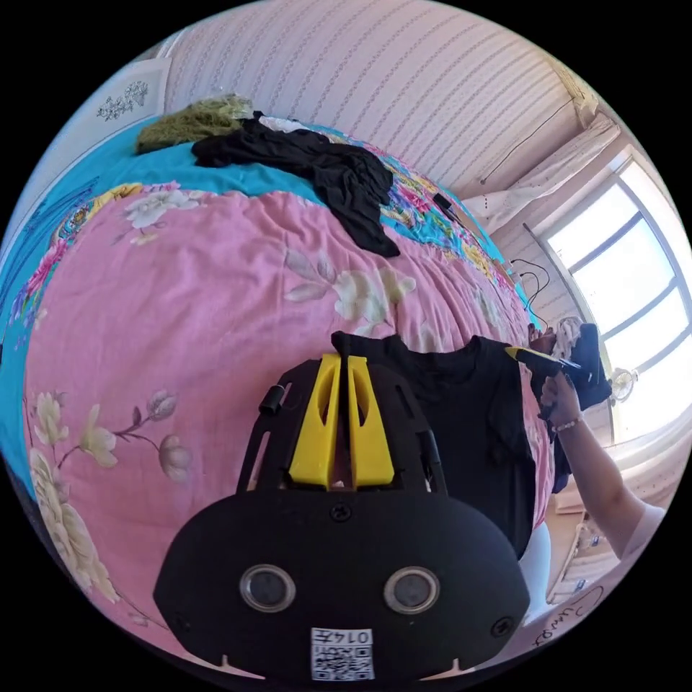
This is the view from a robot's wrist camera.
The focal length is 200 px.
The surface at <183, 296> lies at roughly 14.5 cm from the camera.
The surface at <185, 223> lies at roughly 17.0 cm from the camera.
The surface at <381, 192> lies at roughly 46.4 cm from the camera.
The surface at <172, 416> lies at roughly 11.6 cm from the camera.
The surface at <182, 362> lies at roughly 13.1 cm from the camera.
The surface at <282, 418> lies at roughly 7.8 cm from the camera.
